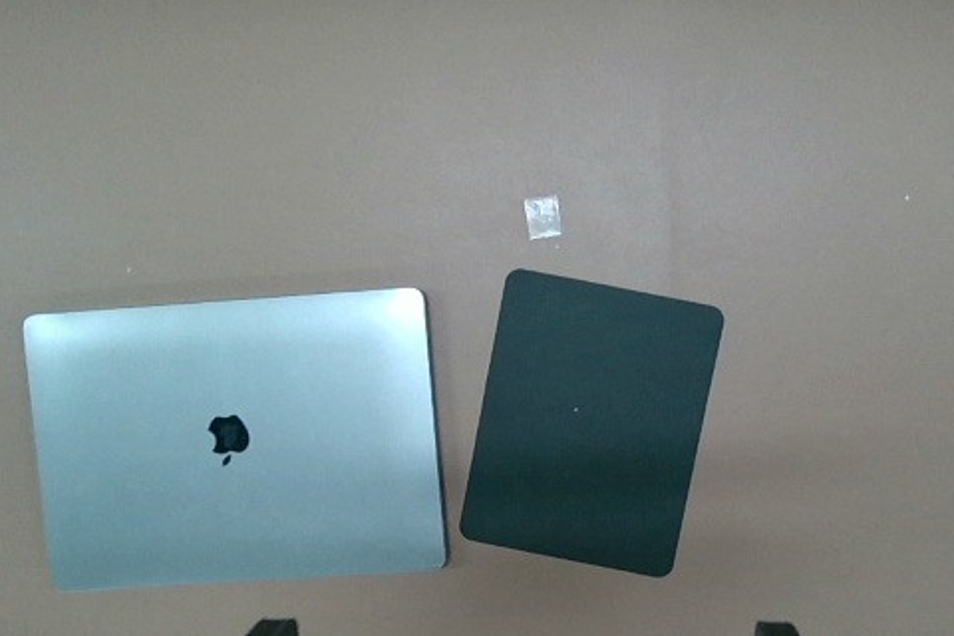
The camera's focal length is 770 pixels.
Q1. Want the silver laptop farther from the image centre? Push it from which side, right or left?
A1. right

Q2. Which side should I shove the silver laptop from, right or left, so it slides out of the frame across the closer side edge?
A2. right

